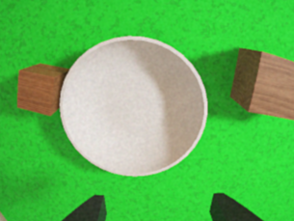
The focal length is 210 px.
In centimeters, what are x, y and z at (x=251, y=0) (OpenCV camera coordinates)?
(11.5, -12.5, 19.2)

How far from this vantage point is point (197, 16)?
20.2 centimetres

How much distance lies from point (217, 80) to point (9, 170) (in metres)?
0.326

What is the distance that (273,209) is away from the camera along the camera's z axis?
29.3cm

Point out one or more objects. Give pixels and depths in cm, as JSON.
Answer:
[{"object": "block", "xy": [41, 88], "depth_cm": 18.2}, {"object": "bowl", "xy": [133, 106], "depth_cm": 23.2}]

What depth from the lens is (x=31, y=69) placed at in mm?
184

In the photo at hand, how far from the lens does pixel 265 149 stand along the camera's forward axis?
0.253 metres

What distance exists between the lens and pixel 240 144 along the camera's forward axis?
0.250 metres

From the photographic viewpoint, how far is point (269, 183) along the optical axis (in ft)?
0.897

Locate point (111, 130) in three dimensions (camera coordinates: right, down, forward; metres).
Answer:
(-0.042, 0.023, 0.241)

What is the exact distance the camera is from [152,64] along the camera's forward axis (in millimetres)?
211

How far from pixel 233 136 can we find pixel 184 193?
0.351ft

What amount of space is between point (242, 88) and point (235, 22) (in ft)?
0.240

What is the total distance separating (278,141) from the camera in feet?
0.815

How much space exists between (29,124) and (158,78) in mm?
176
